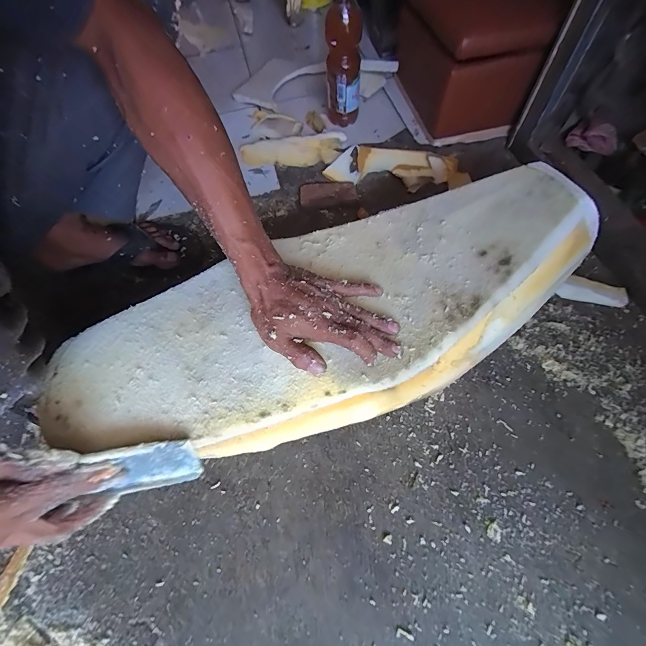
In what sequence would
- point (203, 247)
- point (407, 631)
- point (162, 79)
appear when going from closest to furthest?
point (162, 79) < point (407, 631) < point (203, 247)

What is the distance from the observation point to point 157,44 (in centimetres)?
27.2

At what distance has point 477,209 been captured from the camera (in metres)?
0.423

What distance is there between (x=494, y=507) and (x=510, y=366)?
190mm

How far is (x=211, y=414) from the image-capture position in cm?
33.5

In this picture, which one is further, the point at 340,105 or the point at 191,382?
the point at 340,105

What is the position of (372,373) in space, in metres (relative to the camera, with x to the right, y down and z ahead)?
(0.055, 0.056, 0.360)

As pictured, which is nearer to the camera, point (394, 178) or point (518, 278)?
point (518, 278)

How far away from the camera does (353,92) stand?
635 mm

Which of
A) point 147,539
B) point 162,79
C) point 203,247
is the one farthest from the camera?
point 203,247

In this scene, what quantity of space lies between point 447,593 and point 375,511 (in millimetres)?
109

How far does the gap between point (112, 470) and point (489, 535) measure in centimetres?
42.1

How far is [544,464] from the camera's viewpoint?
1.348 ft

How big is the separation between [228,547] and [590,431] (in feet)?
1.595

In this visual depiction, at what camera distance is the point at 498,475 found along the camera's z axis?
0.409m

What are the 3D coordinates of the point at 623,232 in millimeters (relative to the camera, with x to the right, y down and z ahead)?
(497, -150, 535)

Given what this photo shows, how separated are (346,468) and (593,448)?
12.59 inches

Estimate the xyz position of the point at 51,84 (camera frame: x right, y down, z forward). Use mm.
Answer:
(-272, -239, 324)

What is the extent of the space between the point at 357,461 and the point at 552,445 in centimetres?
25.4

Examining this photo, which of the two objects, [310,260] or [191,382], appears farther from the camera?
[310,260]

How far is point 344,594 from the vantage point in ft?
1.203

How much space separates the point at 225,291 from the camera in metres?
0.395

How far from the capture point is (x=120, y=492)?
34.5 cm
